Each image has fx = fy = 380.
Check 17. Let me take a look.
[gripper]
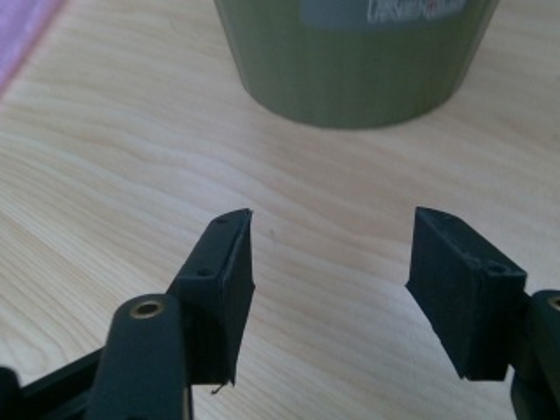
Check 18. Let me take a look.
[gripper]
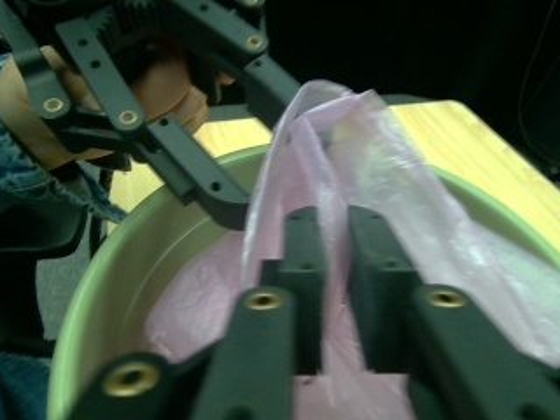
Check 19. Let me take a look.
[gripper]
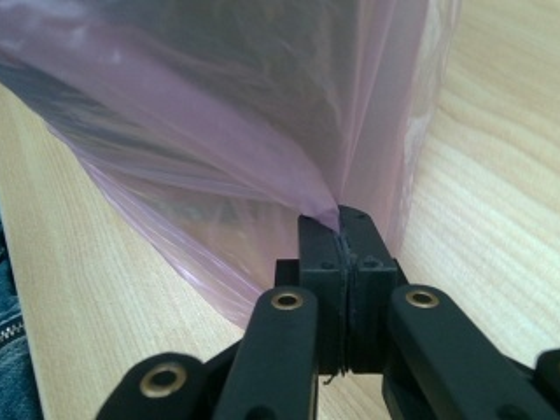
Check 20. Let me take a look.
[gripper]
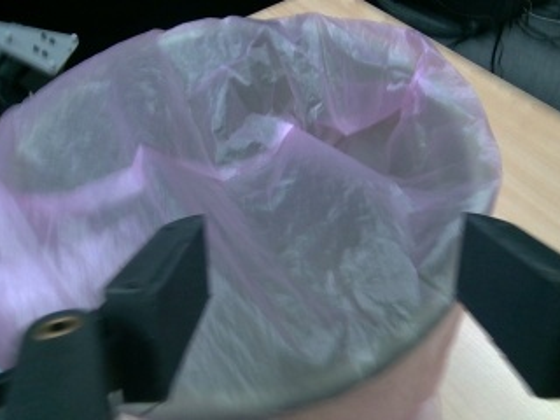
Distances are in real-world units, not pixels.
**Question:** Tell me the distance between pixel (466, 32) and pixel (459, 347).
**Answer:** 66.4 inches

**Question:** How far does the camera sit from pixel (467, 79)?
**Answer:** 19.3 inches

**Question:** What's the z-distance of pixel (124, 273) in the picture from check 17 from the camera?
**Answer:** 7.5 inches

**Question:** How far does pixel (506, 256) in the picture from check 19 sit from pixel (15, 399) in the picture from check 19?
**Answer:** 8.9 inches

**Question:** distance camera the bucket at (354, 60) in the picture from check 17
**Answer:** 7.3 inches

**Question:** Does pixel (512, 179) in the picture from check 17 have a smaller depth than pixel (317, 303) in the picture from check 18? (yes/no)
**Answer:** no

